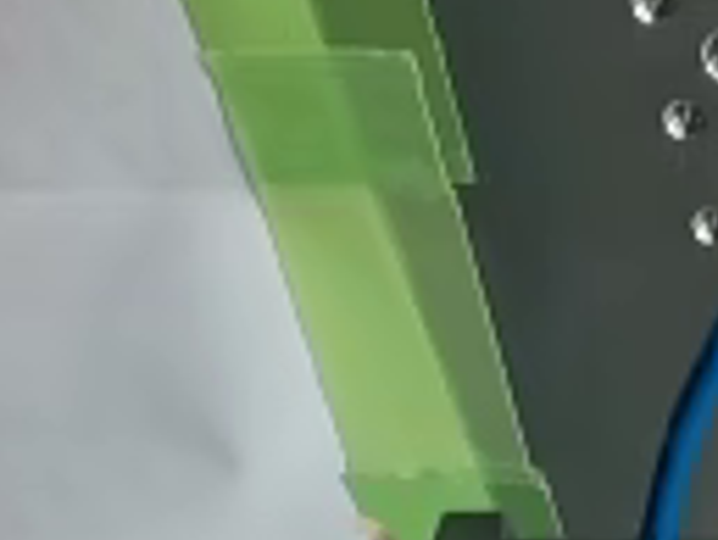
In the real scene, the spot at (x=69, y=158) and the spot at (x=620, y=431) are separated by 11.5 centimeters, point to point.
The spot at (x=69, y=158) is at a depth of 33.2 centimeters.
The camera sees the spot at (x=570, y=203) at a depth of 28.7 centimeters.
The estimated depth of the spot at (x=64, y=475) from the camera is 39.1 centimeters.
